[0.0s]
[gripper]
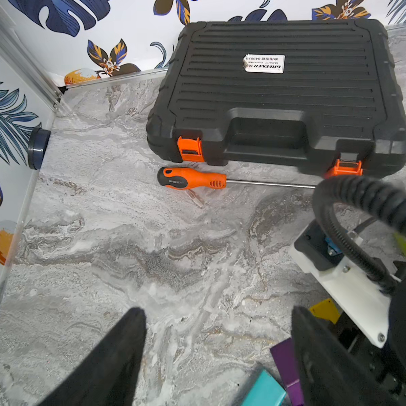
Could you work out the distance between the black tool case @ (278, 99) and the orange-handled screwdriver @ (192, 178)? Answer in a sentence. The black tool case @ (278, 99) and the orange-handled screwdriver @ (192, 178) sit about 17.0 cm from each other.
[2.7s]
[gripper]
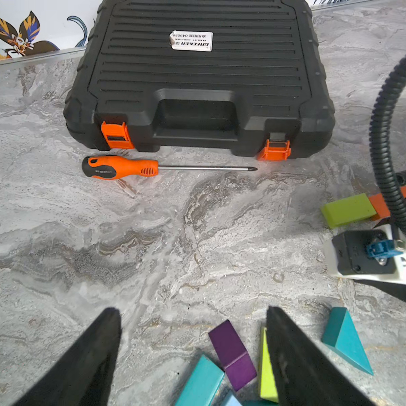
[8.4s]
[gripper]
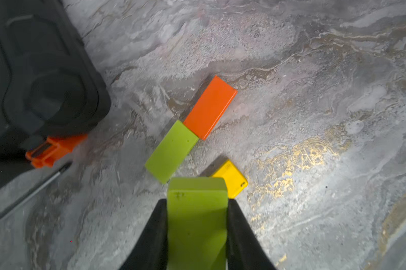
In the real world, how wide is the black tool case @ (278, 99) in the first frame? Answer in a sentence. Measured across, the black tool case @ (278, 99) in the first frame comes to 35.7 cm.
